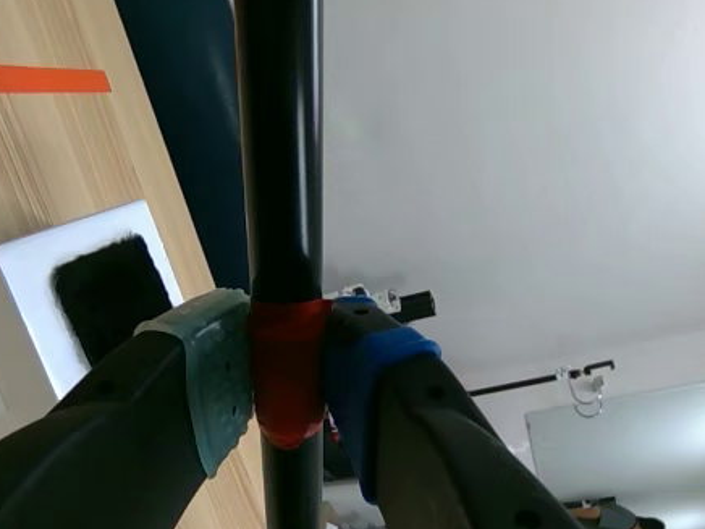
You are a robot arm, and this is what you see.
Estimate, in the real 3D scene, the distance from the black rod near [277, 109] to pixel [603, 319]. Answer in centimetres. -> 226.2 centimetres
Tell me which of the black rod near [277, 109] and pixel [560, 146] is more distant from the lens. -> Pixel [560, 146]
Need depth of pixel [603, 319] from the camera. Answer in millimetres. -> 2168 millimetres
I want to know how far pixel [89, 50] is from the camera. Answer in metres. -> 0.560 metres
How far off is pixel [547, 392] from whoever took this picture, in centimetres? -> 244.0 centimetres
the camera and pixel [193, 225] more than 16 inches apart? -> Yes
